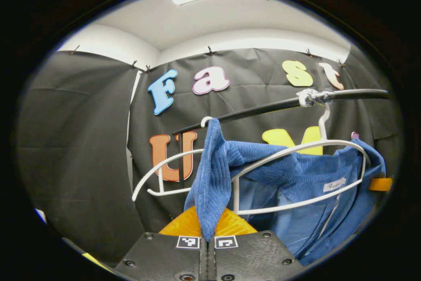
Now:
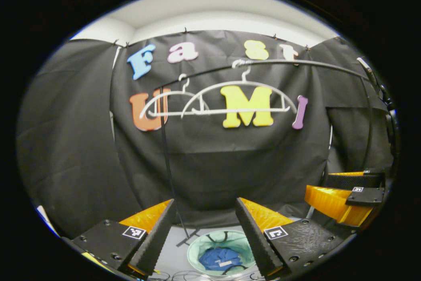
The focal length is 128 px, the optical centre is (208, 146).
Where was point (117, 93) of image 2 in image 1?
[136, 130]
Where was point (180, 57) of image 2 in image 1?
[208, 87]
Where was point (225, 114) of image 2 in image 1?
hidden
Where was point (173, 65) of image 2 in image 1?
[199, 97]
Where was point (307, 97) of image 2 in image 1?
[358, 132]
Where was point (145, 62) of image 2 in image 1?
[167, 93]
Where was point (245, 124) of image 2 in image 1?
hidden
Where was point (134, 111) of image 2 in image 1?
[154, 155]
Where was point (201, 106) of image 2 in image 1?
hidden
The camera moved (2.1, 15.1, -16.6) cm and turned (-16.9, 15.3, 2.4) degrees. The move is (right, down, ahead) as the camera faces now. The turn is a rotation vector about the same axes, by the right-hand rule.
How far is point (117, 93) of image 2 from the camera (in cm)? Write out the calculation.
Same point in image 1: (136, 130)
Lens distortion: too large to triangulate
Depth by eye ≈ 68.0 cm
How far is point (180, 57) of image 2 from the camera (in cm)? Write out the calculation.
Same point in image 1: (208, 87)
Lens distortion: too large to triangulate
Depth by eye ≈ 64.9 cm
